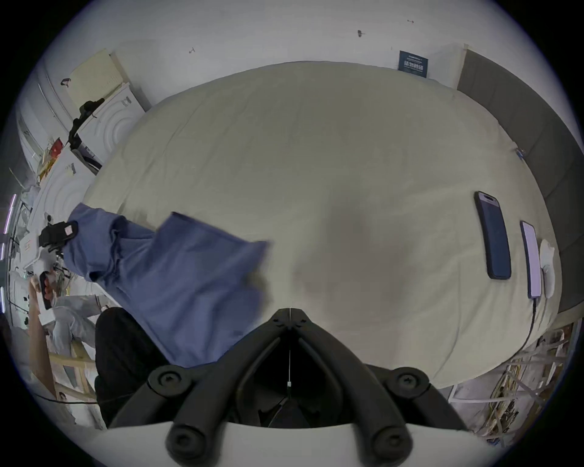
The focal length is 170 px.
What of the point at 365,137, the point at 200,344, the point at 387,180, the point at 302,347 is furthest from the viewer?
the point at 365,137

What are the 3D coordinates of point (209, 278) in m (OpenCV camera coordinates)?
(-0.104, 0.056, 0.196)

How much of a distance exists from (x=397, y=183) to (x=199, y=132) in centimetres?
44.1

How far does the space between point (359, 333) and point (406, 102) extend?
0.528m

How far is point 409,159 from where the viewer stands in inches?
8.76

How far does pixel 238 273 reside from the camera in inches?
7.70

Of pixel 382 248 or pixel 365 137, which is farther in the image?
pixel 365 137

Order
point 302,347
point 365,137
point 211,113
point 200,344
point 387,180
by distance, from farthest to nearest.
point 211,113 → point 365,137 → point 387,180 → point 200,344 → point 302,347

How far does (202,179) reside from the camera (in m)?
0.270

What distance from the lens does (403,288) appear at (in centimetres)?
16.1

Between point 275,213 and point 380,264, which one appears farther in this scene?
point 275,213

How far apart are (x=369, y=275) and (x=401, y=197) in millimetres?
118

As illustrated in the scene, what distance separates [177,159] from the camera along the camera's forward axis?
313 millimetres

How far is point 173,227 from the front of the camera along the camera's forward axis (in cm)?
23.8

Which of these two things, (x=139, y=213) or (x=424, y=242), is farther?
(x=139, y=213)

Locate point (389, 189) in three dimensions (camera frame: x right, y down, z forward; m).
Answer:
(0.135, -0.061, 0.209)

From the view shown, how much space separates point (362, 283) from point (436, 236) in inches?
4.78

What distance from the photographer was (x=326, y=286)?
179 mm

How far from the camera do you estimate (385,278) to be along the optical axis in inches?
6.69

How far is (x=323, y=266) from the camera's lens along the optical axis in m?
0.187

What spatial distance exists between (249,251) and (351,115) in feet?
1.052

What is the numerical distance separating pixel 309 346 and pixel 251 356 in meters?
0.025

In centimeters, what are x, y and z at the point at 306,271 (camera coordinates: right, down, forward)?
(1.6, 4.2, 18.8)
